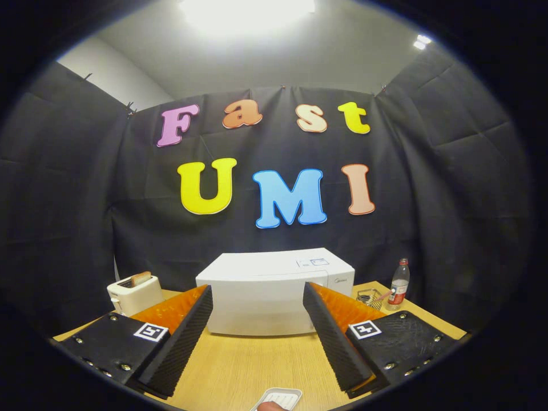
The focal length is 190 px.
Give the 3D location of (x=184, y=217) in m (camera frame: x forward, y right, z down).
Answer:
(0.835, -0.433, 0.063)

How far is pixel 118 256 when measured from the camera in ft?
2.44

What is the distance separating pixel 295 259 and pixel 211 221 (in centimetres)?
48.5

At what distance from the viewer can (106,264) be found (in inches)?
25.19

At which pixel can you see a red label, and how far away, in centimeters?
[399, 284], 44.1 centimeters

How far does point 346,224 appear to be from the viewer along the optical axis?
86.8 centimetres

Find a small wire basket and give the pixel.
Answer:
(369,297)

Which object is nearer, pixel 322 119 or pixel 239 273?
pixel 239 273

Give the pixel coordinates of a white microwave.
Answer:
[270, 291]

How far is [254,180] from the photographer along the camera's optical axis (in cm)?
88.8

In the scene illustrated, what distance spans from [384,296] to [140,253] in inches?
42.76

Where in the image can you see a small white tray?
(279, 398)

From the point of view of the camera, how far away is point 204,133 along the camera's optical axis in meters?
0.93

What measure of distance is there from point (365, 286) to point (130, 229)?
3.967 feet

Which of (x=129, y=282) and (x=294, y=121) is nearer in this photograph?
(x=129, y=282)

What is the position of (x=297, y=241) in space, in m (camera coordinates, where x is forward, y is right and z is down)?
(0.855, 0.113, 0.193)

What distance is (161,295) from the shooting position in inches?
21.21

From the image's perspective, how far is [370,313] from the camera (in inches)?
3.42

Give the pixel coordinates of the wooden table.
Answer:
(242, 365)

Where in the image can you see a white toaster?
(135, 293)

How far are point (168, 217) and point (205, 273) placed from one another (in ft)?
1.74

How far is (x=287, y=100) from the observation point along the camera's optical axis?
38.88 inches

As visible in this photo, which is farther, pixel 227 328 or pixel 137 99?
pixel 137 99
